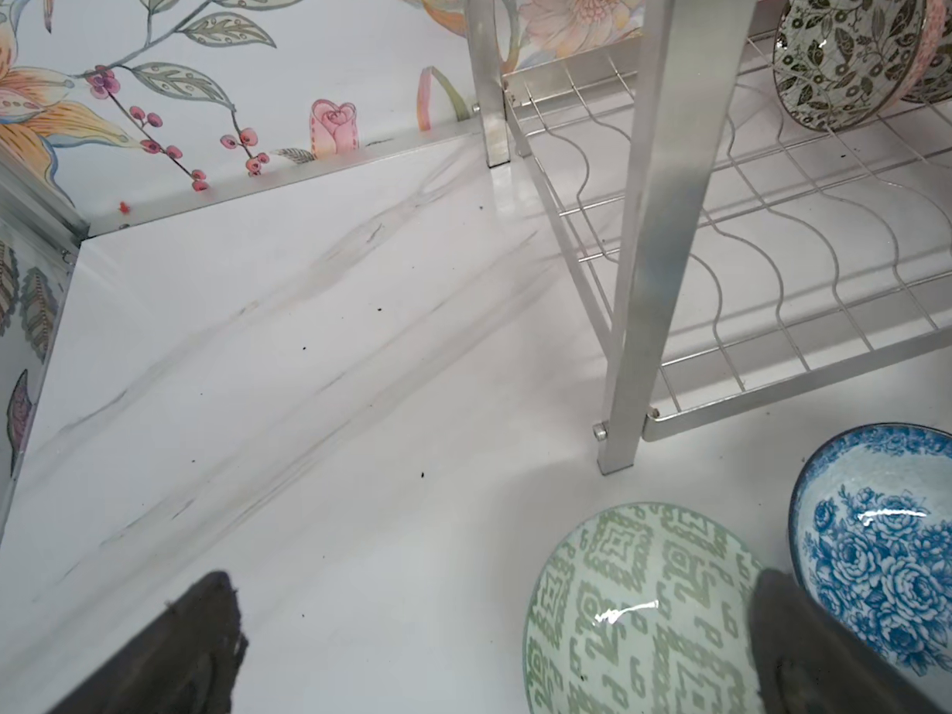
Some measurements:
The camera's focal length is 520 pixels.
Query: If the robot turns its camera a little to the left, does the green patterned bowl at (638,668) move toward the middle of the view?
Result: No
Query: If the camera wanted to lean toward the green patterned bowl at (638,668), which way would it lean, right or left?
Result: Right
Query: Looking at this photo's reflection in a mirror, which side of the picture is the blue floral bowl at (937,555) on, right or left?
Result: Left
